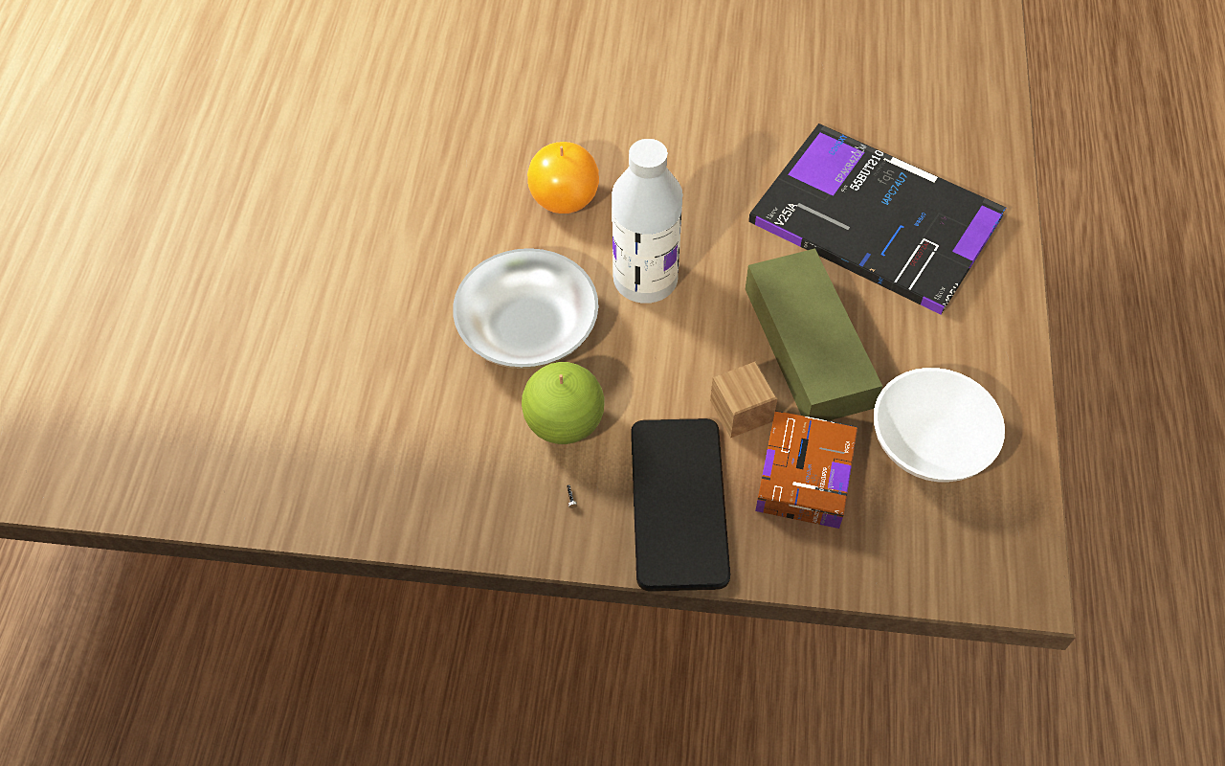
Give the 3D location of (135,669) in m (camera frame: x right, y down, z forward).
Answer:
(-0.593, 0.356, 1.578)

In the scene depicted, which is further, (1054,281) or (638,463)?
(1054,281)

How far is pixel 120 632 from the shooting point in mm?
1604

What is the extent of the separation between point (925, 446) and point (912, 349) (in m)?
0.10

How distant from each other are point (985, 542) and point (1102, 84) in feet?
4.51

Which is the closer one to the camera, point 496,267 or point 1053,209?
point 496,267

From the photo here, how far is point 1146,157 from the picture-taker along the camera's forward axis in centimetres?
201.3

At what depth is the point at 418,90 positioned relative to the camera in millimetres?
1253

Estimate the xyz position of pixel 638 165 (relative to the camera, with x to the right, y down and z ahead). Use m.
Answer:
(0.020, -0.169, 0.985)

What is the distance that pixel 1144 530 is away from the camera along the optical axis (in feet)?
5.46

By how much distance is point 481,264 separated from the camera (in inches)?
43.23

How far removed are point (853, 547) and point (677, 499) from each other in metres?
0.14

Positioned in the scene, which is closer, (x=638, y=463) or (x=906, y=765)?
(x=638, y=463)

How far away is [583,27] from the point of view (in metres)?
1.30

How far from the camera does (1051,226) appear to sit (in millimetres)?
1940

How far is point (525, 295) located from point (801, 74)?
0.38m

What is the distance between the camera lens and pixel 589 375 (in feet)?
3.31
